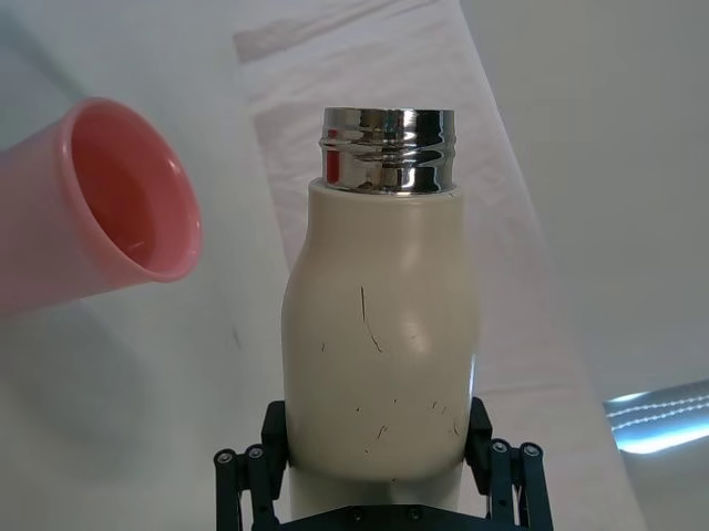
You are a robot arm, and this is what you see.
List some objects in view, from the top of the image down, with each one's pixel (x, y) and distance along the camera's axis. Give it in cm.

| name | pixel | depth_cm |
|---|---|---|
| white cloth | [298, 60] | 63.3 |
| shiny silver object | [366, 151] | 10.5 |
| pink plastic cup | [95, 200] | 17.6 |
| shiny silver object | [654, 422] | 67.1 |

